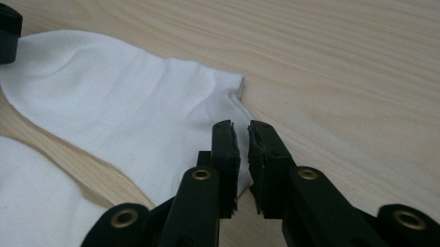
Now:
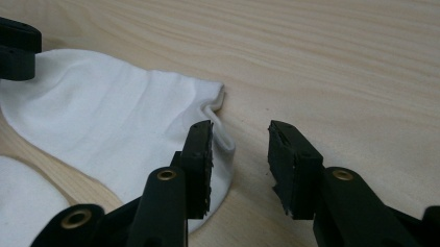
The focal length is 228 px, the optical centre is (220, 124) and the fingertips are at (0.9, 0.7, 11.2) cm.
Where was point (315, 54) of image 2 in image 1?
[329, 56]
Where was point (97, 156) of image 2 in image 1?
[111, 140]
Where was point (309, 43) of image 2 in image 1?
[323, 45]
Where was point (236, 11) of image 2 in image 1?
[252, 10]
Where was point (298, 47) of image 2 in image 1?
[313, 48]
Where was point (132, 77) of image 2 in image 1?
[148, 64]
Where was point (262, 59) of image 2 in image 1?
[279, 56]
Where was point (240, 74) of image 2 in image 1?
[258, 68]
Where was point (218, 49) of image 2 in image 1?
[235, 44]
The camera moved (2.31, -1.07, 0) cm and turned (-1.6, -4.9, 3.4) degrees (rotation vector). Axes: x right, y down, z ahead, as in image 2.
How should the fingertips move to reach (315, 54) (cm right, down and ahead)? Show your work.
Same point in image 1: (329, 56)
Lens distortion: small
Corrected for the turn = (329, 56) rotated by (1.6, 4.9, -3.4) degrees = (350, 38)
Disparity in x = 350 - 315 = 35 px
Pixels from centre = 350 - 220 = 130 px
Depth = (focal length * move right - pixels from centre * move ahead) / disparity = (228 * 2.31 - 130 * 0) / 35 = (526.68 - 0) / 35 = 526.68 / 35 = 15.0 cm
Right of the camera = (x - centre x) * depth / focal length = (315 - 220) * 15.0 / 228 = 6.2 cm
Down from the camera = (y - centre y) * depth / focal length = (54 - 124) * 15.0 / 228 = -4.6 cm
Offset = (right, down, depth) - fingertips = (6.2, -4.6, 15.0) - (0.9, 0.7, 11.2) = (5.3, -5.3, 3.8) cm
Between the fingers? no
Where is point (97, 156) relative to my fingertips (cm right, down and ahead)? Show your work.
Same point in image 1: (111, 140)
Lens distortion: small
Corrected for the turn = (111, 140) rotated by (1.6, 4.9, -3.4) degrees = (135, 139)
Disparity in x = 135 - 97 = 38 px
Pixels from centre = 135 - 220 = -85 px
Depth = (focal length * move right - pixels from centre * move ahead) / disparity = (228 * 2.31 - (-85) * 0) / 38 = (526.68 - 0) / 38 = 526.68 / 38 = 13.9 cm
Right of the camera = (x - centre x) * depth / focal length = (97 - 220) * 13.9 / 228 = -7.5 cm
Down from the camera = (y - centre y) * depth / focal length = (156 - 124) * 13.9 / 228 = 2.0 cm
Offset = (right, down, depth) - fingertips = (-7.5, 2.0, 13.9) - (0.9, 0.7, 11.2) = (-8.4, 1.3, 2.7) cm
Between the fingers? no
